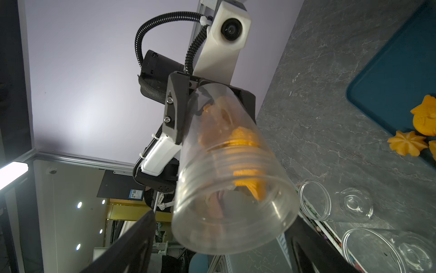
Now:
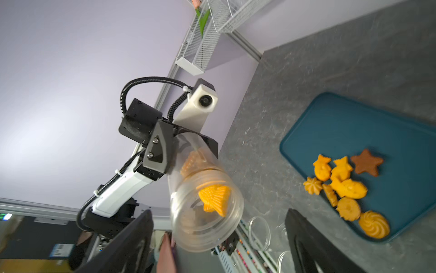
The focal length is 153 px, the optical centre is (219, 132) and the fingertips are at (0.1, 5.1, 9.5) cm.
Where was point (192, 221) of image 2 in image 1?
[218, 211]
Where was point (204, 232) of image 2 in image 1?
[235, 228]
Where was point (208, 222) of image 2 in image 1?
[239, 216]
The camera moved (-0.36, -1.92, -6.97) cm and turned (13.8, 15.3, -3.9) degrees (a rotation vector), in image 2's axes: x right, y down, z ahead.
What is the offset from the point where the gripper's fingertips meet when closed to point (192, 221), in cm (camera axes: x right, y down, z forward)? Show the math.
Match in image 1: (218, 211)
Lens distortion: small
Corrected for the turn = (218, 211) rotated by (-13.8, -15.3, 3.9) degrees = (163, 269)
Disparity in y = 269 - 221 = 48 px
Pixels from centre = 269 - 132 = 137 px
Depth = (focal length × move down - pixels from centre × move ahead) / disparity = (153 × (-1.92) - 137 × (-6.97)) / 48 = (-293.76 - (-954.89)) / 48 = 661.13 / 48 = 13.8 cm
Right of the camera ≈ -2.4 cm
Down from the camera ≈ 7.5 cm
Offset = (right, down, depth) - fingertips = (-2.4, 7.5, 13.8) - (0.1, 5.1, 9.5) = (-2.5, 2.4, 4.3) cm
Between the fingers? no
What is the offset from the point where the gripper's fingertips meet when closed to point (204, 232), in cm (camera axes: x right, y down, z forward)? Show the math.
Match in image 1: (235, 228)
Lens distortion: small
Corrected for the turn = (235, 228) rotated by (-13.8, -15.3, 3.9) degrees = (183, 292)
Disparity in y = 292 - 232 = 60 px
Pixels from centre = 292 - 132 = 160 px
Depth = (focal length × move down - pixels from centre × move ahead) / disparity = (153 × (-1.92) - 160 × (-6.97)) / 60 = (-293.76 - (-1115.2)) / 60 = 821.44 / 60 = 13.7 cm
Right of the camera ≈ -1.4 cm
Down from the camera ≈ 8.3 cm
Offset = (right, down, depth) - fingertips = (-1.4, 8.3, 13.7) - (0.1, 5.1, 9.5) = (-1.5, 3.2, 4.2) cm
Between the fingers? no
